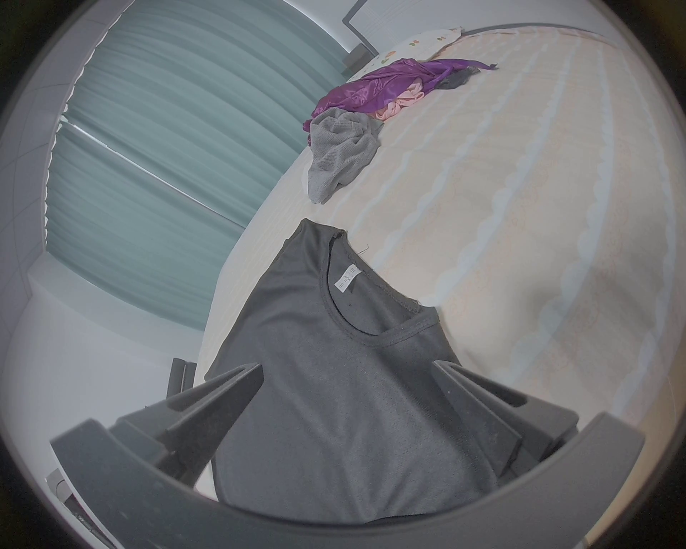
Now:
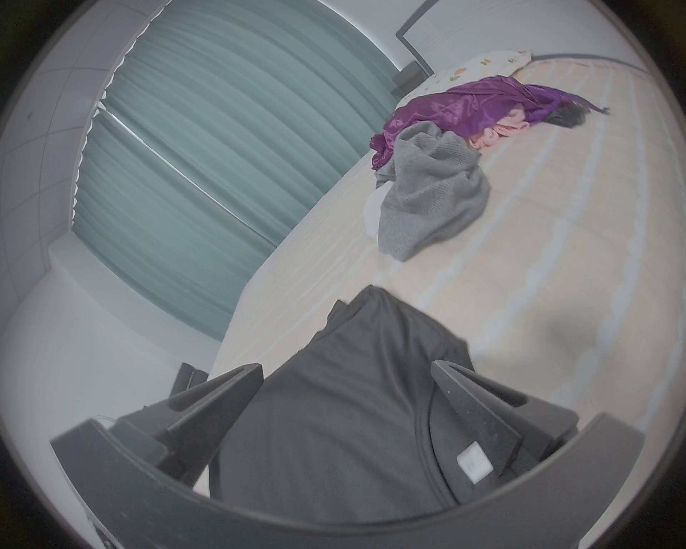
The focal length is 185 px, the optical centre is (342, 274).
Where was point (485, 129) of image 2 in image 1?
[388, 103]
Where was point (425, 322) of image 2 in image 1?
[326, 228]
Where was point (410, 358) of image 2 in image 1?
[317, 248]
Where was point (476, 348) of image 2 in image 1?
[350, 233]
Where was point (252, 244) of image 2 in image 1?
[223, 230]
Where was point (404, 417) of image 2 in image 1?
[314, 279]
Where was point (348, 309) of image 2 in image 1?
[290, 240]
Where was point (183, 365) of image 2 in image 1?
[175, 360]
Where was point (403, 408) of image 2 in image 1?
[314, 275]
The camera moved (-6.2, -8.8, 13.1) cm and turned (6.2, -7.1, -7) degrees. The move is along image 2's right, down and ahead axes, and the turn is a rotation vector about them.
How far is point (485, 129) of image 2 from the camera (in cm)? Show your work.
Same point in image 1: (388, 103)
Lens distortion: too large to triangulate
Depth by eye ~ 22.8 cm
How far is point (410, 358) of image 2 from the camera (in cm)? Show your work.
Same point in image 1: (317, 248)
Lens distortion: too large to triangulate
Depth by eye ~ 15.3 cm
